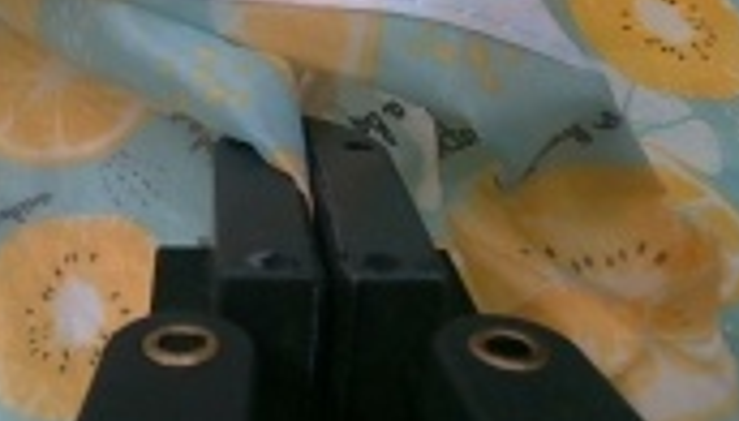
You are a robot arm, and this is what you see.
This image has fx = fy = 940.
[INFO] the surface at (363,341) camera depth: 7.8 centimetres.
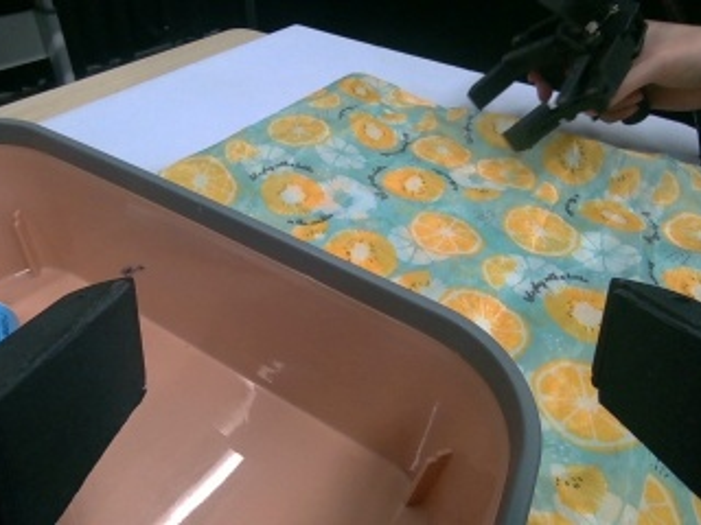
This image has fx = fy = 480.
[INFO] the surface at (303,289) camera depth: 17.5 centimetres.
